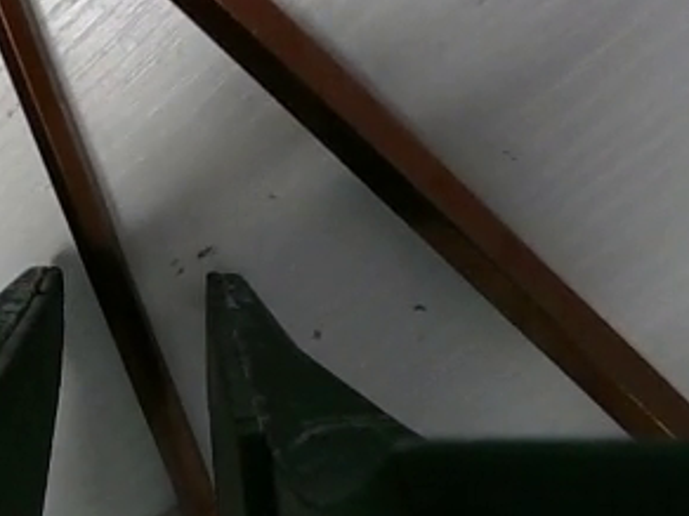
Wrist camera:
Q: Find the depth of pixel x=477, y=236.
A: Roughly 0.144 meters.
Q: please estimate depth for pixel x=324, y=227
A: Roughly 0.149 meters.
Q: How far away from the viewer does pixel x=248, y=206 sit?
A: Roughly 0.147 meters.
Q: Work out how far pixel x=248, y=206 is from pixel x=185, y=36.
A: Roughly 0.028 meters.
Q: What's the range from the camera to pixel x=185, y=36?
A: Roughly 0.137 meters.
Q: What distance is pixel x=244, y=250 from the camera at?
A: Roughly 0.149 meters.
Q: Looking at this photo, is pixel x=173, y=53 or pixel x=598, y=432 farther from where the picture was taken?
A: Pixel x=598, y=432.
